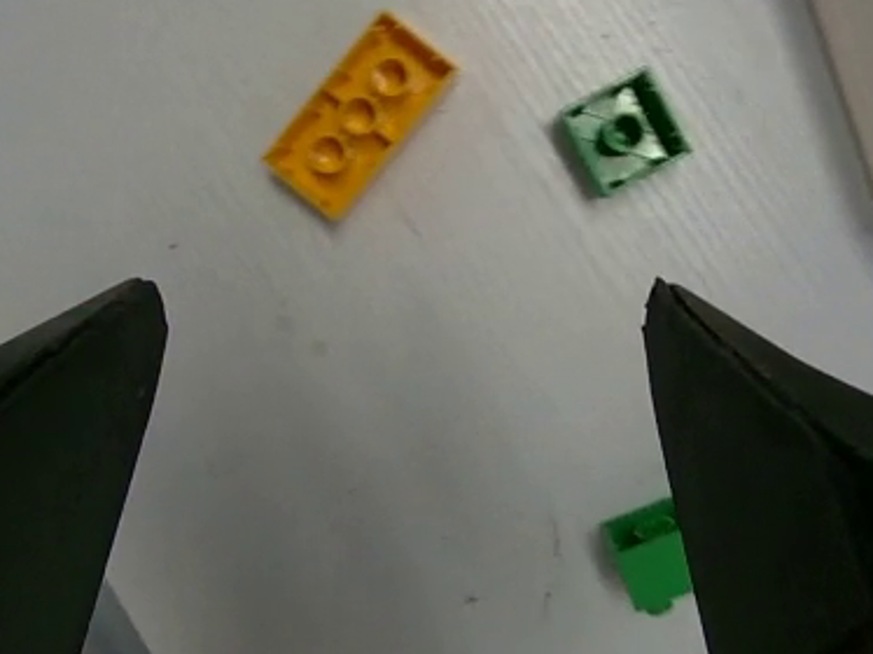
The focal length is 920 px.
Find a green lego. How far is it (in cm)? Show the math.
Location: (645, 545)
Opposite edges: (635, 512), (672, 608)
Span in pixels = sqrt((672 - 635)^2 + (608 - 512)^2) = 103 px
True span: about 3.4 cm
Distance = focal length * true span / span in pixels = 920 * 3.4 / 103 = 30.4 cm
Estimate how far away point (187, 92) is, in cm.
31.9
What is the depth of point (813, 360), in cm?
30.9
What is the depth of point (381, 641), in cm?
31.2
